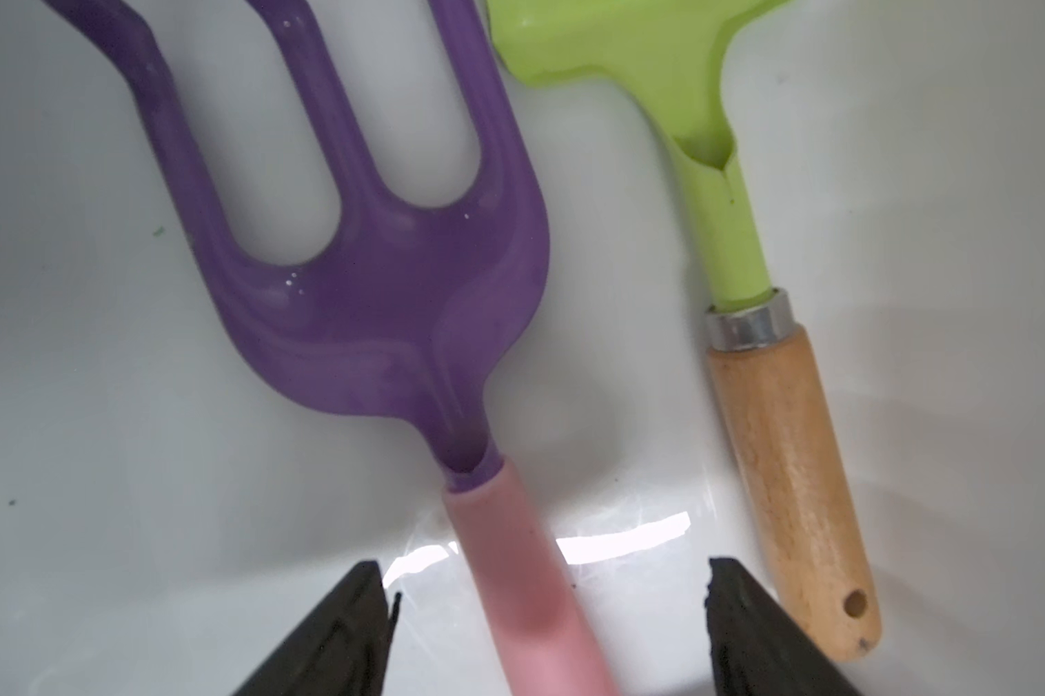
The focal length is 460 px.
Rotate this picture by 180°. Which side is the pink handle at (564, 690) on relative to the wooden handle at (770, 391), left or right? right
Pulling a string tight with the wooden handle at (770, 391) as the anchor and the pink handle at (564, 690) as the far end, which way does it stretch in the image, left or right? left
